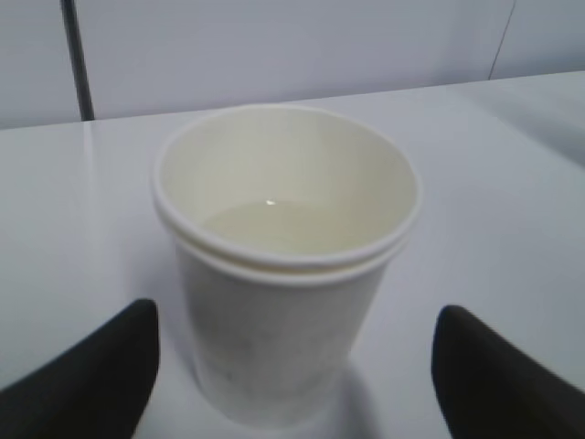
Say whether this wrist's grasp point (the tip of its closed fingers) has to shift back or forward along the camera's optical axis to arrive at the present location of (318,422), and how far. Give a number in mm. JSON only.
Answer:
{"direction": "forward", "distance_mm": 33}

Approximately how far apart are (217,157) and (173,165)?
0.021 m

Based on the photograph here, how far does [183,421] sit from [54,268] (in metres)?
0.095

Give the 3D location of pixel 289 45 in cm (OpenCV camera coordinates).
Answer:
(-0.3, -12.6, 35.8)

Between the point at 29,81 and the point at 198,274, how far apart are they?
25.1 cm

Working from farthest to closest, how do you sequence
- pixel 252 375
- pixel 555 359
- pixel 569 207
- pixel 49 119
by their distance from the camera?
1. pixel 49 119
2. pixel 569 207
3. pixel 555 359
4. pixel 252 375

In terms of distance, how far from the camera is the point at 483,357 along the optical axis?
3.66 inches

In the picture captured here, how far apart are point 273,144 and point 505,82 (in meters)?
0.397

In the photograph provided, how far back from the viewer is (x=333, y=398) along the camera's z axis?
6.32 inches

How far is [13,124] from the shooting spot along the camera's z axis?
0.990 feet

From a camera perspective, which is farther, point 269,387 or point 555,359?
point 555,359

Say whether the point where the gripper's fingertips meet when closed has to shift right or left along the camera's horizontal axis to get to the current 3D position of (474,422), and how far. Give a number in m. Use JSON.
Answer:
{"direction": "right", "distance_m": 0.037}

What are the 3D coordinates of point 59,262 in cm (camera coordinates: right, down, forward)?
(-10.3, 2.6, 20.2)

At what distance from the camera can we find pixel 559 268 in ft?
0.754

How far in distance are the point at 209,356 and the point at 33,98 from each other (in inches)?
9.67

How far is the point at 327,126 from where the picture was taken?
0.146m

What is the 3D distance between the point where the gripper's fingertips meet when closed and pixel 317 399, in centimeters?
4.4

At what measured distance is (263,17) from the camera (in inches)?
13.22

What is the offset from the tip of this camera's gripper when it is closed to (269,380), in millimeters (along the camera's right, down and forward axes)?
(-9, 19, 9)

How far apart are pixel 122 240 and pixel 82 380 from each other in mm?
145

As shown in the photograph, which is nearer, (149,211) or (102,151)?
(149,211)

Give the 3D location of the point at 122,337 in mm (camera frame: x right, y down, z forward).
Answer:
(-36, 28, 96)

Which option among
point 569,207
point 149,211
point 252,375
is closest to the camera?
point 252,375

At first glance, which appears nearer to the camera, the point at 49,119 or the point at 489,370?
the point at 489,370

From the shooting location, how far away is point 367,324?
18.9 centimetres

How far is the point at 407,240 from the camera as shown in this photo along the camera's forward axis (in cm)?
23.1

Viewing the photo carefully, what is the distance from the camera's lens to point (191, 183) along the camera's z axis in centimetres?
13.3
